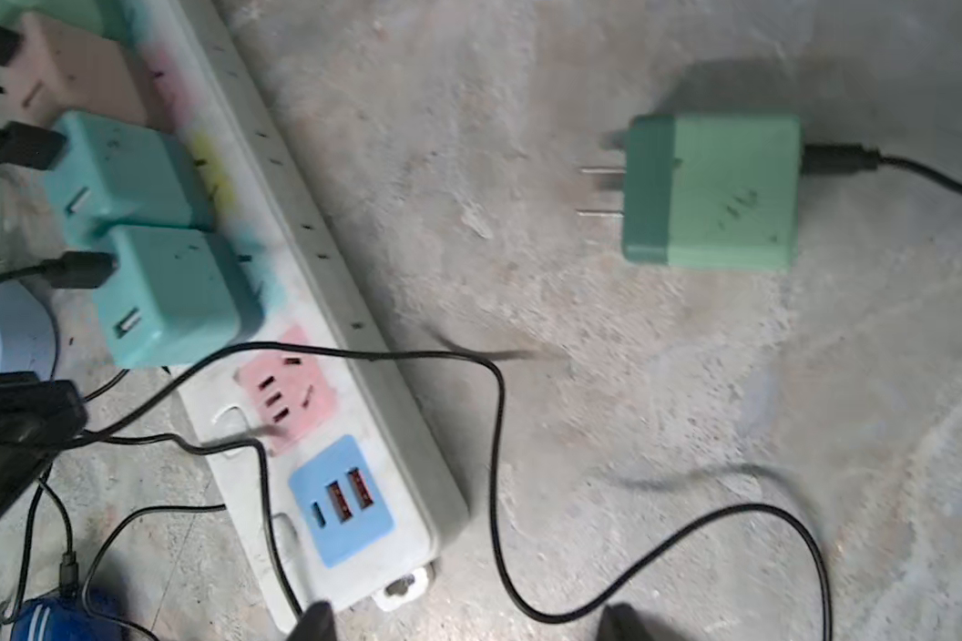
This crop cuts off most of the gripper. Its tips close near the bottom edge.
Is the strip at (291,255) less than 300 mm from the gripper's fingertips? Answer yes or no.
Yes
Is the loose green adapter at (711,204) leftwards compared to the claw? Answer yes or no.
No
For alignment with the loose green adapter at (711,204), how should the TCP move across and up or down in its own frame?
The in-plane displacement from the gripper axis to the loose green adapter at (711,204) amounts to 7.0 cm right and 3.1 cm up.
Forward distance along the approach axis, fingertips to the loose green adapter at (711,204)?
The loose green adapter at (711,204) is 10.2 cm ahead.
